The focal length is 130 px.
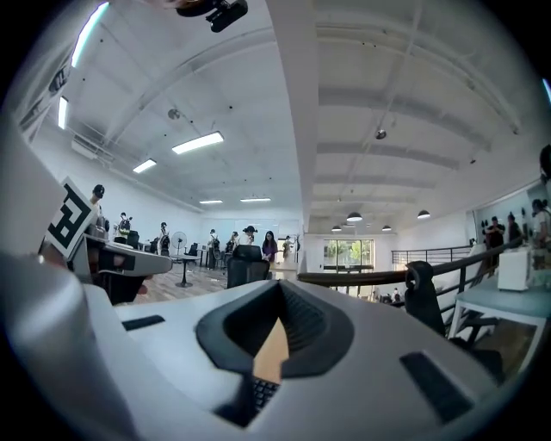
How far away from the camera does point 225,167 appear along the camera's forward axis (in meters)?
4.046

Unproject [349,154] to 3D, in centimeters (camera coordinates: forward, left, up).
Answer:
(311.1, -196.7, 172.3)

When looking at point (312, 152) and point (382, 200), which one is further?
point (382, 200)

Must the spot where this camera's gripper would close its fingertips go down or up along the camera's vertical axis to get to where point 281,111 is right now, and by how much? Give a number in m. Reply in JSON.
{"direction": "up", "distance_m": 2.168}

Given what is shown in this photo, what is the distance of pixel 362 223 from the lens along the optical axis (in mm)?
6368

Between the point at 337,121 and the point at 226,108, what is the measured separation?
230.4 centimetres

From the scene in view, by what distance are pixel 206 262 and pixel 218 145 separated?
4.613 m

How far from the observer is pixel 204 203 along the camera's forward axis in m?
5.985

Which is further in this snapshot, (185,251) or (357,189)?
(185,251)

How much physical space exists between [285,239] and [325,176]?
295.5cm

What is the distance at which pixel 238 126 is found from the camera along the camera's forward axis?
251.3 cm

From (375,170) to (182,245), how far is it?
8.166m

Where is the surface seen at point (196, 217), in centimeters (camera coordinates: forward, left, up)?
(608.7, 428.1, -3.1)

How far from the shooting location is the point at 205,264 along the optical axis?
5.064 metres

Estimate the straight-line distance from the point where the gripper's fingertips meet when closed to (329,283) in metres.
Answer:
0.779

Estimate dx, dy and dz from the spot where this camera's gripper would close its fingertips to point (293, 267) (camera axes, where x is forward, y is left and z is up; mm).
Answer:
(2332, -291, -944)

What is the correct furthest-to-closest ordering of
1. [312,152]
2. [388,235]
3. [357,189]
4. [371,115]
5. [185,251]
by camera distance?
[388,235] → [185,251] → [357,189] → [371,115] → [312,152]

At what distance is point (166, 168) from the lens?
3805 mm

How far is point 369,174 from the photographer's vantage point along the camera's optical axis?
12.321 ft

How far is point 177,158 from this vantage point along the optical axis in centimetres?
341.6

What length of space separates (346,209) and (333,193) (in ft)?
5.495

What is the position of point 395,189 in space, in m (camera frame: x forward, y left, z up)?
(4.073, -4.674, 1.114)

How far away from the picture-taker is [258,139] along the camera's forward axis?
2946 millimetres

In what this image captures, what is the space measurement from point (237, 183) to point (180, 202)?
9.540 feet

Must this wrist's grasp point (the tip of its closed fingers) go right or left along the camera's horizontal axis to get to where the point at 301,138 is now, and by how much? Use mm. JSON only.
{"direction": "right", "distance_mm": 221}

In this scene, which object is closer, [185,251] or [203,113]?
[203,113]

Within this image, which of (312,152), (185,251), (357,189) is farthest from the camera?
(185,251)
